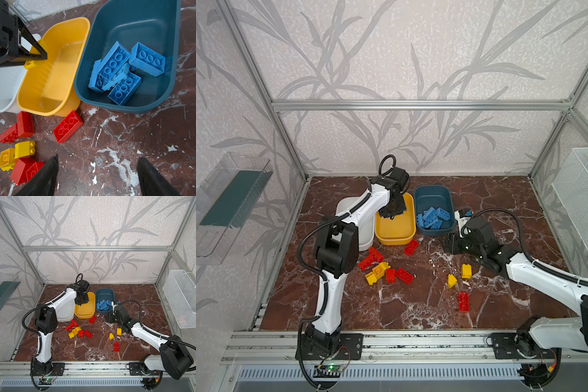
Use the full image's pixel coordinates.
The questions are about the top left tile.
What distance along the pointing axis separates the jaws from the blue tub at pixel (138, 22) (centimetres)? It's 26.4 centimetres.
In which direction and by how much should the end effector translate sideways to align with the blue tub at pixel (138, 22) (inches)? For the blue tub at pixel (138, 22): 4.4 inches to the right.
